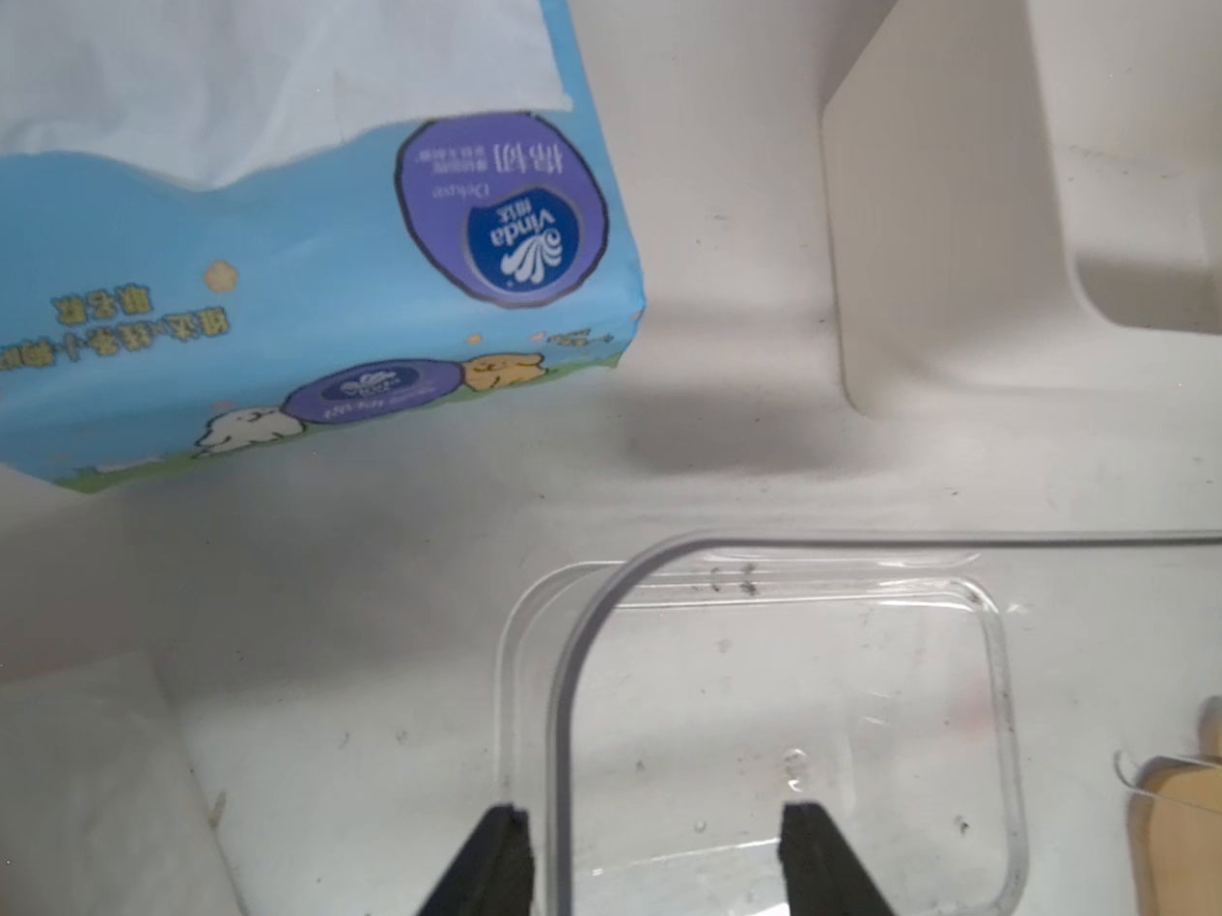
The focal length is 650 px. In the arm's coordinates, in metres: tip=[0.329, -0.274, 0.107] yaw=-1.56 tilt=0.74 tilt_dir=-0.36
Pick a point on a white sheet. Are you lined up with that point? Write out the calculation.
White sheet: at (197, 29)
Going straight down, the gripper lands at: (556, 727)
Error right in the picture ≈ -0.084 m
Error up in the picture ≈ 0.132 m
Picture right, in the arm's axes = (cos(yaw), sin(yaw)) = (cos(-1.56), sin(-1.56)) = (0.011, -1.000)
Picture up, in the arm's axes = (-sin(yaw), cos(yaw)) = (1.000, 0.011)
Move = error right * picture right + error up * picture up = -0.084 * (0.011, -1.000) + 0.132 * (1.000, 0.011) = (0.131, 0.085) m
New position = tip + move = (0.329, -0.274) + (0.131, 0.085) = (0.460, -0.189) m
Length of the move = sqrt(0.131^2 + 0.085^2) = 0.156 m
Lined up (within 0.02 m)? 0.156 >= 0.02, so no
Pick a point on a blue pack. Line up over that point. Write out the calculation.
Blue pack: at (269, 299)
Going straight down, the gripper lands at: (556, 727)
Error right in the picture ≈ -0.068 m
Error up in the picture ≈ 0.085 m
Picture right, in the arm's axes = (cos(yaw), sin(yaw)) = (cos(-1.56), sin(-1.56)) = (0.011, -1.000)
Picture up, in the arm's axes = (-sin(yaw), cos(yaw)) = (1.000, 0.011)
Move = error right * picture right + error up * picture up = -0.068 * (0.011, -1.000) + 0.085 * (1.000, 0.011) = (0.084, 0.069) m
New position = tip + move = (0.329, -0.274) + (0.084, 0.069) = (0.413, -0.205) m
Length of the move = sqrt(0.084^2 + 0.069^2) = 0.109 m
Already lined up (within 0.02 m)? 0.109 >= 0.02, so no
